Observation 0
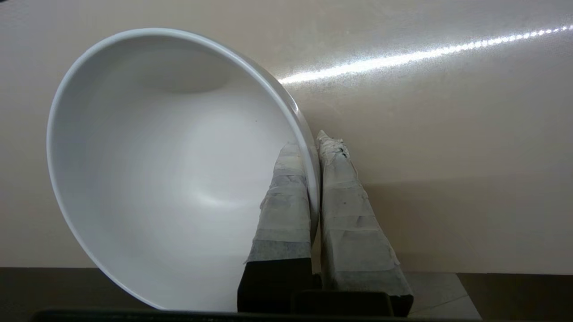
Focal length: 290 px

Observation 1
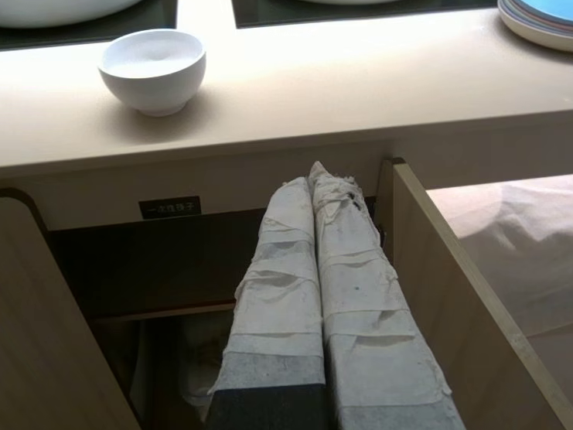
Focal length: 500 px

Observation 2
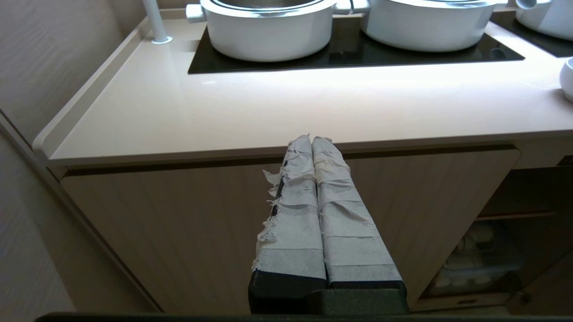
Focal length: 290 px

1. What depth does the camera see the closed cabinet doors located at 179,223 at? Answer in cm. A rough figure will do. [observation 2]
60
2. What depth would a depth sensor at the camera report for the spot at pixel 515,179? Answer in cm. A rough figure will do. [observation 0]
18
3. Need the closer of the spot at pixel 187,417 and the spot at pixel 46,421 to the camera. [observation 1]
spot at pixel 46,421
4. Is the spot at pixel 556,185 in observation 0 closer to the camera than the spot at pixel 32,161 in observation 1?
Yes.
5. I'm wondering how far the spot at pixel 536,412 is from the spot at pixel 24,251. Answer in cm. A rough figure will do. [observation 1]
53
